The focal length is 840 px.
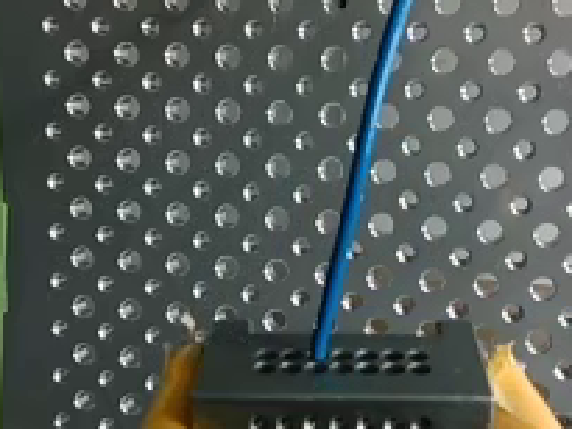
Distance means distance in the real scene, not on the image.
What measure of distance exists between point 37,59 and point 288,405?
256mm

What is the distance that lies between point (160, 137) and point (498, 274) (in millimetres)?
138

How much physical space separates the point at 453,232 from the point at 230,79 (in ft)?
0.33

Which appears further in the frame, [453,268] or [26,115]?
[26,115]

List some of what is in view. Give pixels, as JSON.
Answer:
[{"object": "blue cable", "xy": [364, 137]}, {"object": "grey connector", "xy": [341, 371]}]

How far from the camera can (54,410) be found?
0.35m

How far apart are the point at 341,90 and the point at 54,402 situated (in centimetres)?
17.6

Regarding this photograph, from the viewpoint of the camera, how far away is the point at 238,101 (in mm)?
319

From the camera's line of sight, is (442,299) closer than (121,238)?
Yes

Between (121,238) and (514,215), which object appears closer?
(514,215)

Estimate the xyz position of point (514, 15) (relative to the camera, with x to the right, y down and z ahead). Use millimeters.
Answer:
(79, -69, 292)

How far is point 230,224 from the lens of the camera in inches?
12.83

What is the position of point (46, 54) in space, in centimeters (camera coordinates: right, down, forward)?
(-9.2, -6.2, 33.4)

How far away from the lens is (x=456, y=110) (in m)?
0.30

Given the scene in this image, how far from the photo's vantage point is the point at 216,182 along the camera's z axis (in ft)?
1.06

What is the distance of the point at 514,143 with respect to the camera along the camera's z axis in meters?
0.30

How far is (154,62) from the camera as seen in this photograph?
32.4 centimetres

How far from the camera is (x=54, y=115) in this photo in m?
0.34
